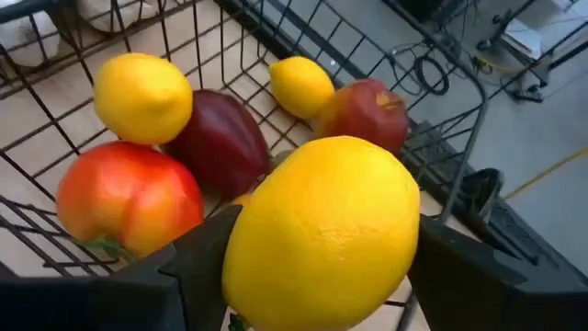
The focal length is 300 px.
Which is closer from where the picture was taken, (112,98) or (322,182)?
(322,182)

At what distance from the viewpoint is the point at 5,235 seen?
189mm

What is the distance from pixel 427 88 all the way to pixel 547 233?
106.8 cm

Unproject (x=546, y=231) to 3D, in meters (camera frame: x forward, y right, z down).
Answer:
(1.675, 1.420, 0.358)

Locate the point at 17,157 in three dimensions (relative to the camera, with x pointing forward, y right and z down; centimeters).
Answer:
(20.8, -19.6, -0.7)

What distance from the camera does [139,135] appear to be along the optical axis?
0.501 ft

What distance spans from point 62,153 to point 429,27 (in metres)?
2.439

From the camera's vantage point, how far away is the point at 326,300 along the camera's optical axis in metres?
0.069

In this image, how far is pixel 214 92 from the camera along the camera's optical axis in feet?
0.713

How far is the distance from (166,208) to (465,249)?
0.461ft

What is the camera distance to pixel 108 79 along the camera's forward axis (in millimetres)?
143

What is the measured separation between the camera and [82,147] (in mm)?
226

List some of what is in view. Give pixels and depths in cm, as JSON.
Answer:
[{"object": "lemon", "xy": [321, 229], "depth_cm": 7.0}, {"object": "orange-red pepper", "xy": [129, 199], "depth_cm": 15.1}, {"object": "dark red pepper", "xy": [225, 142], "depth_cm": 20.5}, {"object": "red apple", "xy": [368, 109], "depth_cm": 23.8}]

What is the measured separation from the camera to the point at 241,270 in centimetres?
7.5

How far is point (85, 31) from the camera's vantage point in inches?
10.37

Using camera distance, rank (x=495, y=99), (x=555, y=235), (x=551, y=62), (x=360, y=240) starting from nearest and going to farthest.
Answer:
(x=360, y=240), (x=555, y=235), (x=495, y=99), (x=551, y=62)

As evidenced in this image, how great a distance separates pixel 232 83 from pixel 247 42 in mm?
60

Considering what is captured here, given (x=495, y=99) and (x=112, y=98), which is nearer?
(x=112, y=98)
